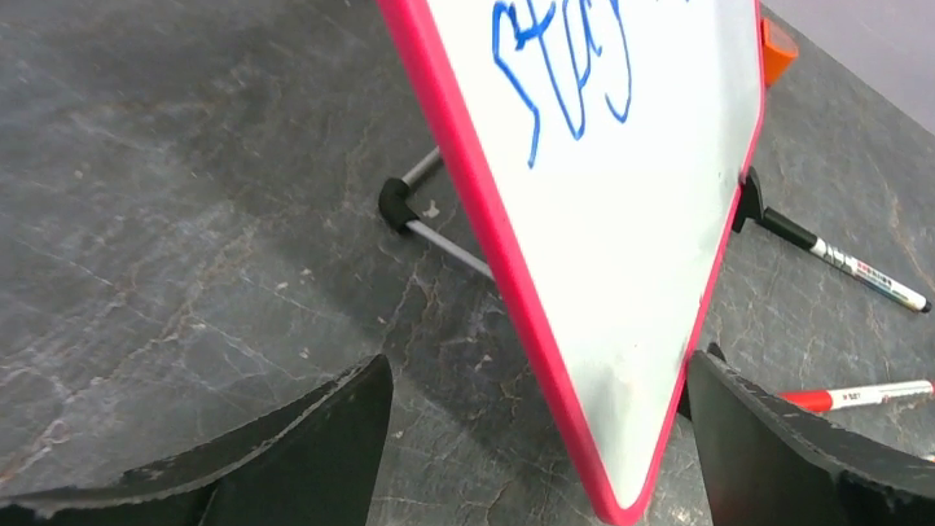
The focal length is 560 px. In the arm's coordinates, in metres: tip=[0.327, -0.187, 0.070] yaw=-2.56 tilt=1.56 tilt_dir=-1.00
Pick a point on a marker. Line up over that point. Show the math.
Marker: at (914, 388)
Where the gripper would land: (540, 368)
Offset right in the picture ≈ 0.252 m
Offset up in the picture ≈ 0.079 m (measured parallel to the ground, though from here the point appears below the landing spot)
Picture right, in the arm's axes = (cos(yaw), sin(yaw)) = (cos(-2.56), sin(-2.56)) = (-0.836, -0.549)
Picture up, in the arm's axes = (-sin(yaw), cos(yaw)) = (0.549, -0.836)
Move = offset right × picture right + offset up × picture up = 0.252 × (-0.836, -0.549) + 0.079 × (0.549, -0.836) = (-0.167, -0.204) m
Target = tip + move = (0.327, -0.187) + (-0.167, -0.204) = (0.160, -0.391) m
Distance to move = √((-0.167)² + (-0.204)²) = 0.264 m
Lined up already (within 0.02 m)? 0.264 ≥ 0.02, so no
